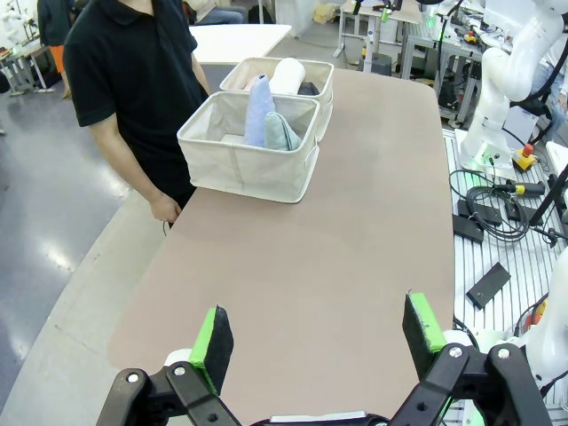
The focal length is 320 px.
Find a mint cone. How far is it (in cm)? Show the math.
Pixel: (281, 133)
Edges: (283, 116), (283, 150)
Size in the image = 150 − 116 = 34 px
True size ≈ 6.7 cm
Depth = focal length × true size ÷ size in the image = 320 × 6.7 ÷ 34 = 63.1 cm
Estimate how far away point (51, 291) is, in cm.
152.1
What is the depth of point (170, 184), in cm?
93.5
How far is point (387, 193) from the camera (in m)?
0.72
